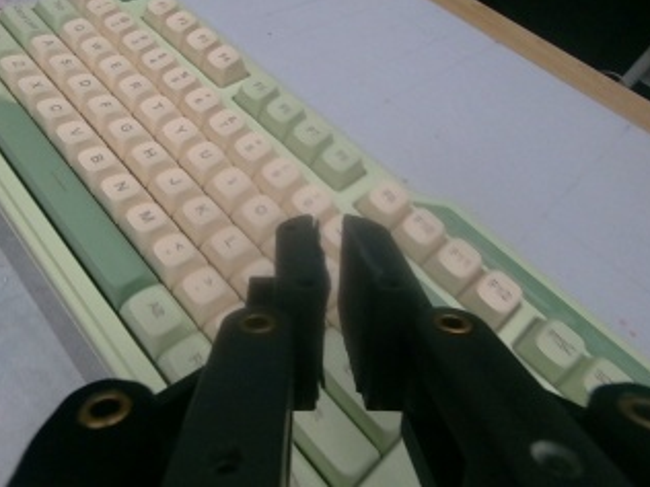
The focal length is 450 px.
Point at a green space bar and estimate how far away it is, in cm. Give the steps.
Position in the image: (114, 266)
Opposite edges: (45, 213), (83, 185)
Size in pixels = √((83 - 45)² + (213 - 185)²) = 47 px
Actual size ≈ 1.8 cm
Distance = focal length · actual size / size in pixels = 450 · 1.8 / 47 = 17.2 cm
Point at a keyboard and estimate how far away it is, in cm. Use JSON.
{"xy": [149, 153], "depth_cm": 19.2}
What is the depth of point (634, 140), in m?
0.317
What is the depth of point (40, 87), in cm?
20.5
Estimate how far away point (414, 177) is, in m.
0.255
